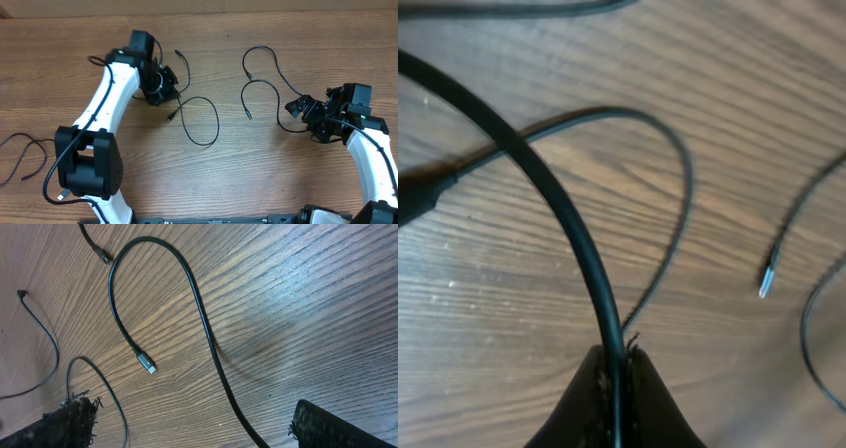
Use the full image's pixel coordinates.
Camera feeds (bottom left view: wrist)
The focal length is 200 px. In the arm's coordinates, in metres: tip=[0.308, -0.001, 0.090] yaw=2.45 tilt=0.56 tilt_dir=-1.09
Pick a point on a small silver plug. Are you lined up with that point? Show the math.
Small silver plug: pixel (146, 364)
Where the gripper would land: (254, 354)
Error right in the image ≈ -0.128 m
Error up in the image ≈ -0.033 m
Image right, in the arm's axes = (cos(yaw), sin(yaw)) = (cos(2.45), sin(2.45)) = (-0.770, 0.638)
Image up, in the arm's axes = (-sin(yaw), cos(yaw)) = (-0.638, -0.770)
Move = error right * image right + error up * image up = -0.128 * (-0.770, 0.638) + (-0.033) * (-0.638, -0.770) = (0.120, -0.056) m
New position = tip + move = (0.308, -0.001) + (0.120, -0.056) = (0.428, -0.057) m
Distance to move = sqrt(0.120^2 + (-0.056)^2) = 0.132 m
Lined up (within 0.02 m)? 0.132 >= 0.02, so no
